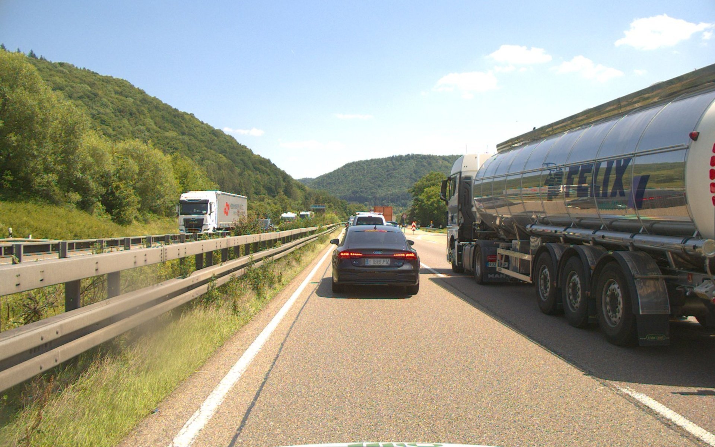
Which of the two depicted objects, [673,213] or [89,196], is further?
[89,196]

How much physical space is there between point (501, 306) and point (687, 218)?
195 inches

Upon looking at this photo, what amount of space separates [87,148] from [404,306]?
54166 mm

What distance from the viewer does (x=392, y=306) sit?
11.0 meters

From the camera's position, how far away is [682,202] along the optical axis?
21.7 ft

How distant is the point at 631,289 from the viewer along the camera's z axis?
24.5 ft

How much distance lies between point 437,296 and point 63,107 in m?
49.2

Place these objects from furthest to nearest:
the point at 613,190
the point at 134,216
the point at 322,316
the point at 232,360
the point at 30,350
the point at 134,216, the point at 322,316, the point at 613,190, the point at 232,360, the point at 30,350

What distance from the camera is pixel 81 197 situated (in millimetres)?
54843

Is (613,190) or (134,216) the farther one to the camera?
(134,216)

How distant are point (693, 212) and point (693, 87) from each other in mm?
1920

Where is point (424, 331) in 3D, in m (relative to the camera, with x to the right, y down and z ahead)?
(0.87, 1.50, 8.52)

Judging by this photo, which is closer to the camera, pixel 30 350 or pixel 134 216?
pixel 30 350

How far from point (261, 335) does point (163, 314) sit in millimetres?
1583

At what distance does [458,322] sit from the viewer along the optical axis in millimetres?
9328

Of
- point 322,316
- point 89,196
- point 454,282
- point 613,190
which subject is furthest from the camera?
point 89,196

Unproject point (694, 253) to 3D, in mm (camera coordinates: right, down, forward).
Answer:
(3566, 339, 6473)

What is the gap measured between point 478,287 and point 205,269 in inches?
278

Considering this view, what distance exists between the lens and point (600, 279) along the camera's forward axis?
8.23 metres

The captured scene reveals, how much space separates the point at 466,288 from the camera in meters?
14.3

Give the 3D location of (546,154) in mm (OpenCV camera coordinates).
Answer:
(3434, -1159, 11259)

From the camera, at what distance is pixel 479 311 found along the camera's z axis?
10.4 metres

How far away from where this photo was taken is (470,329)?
8.67m
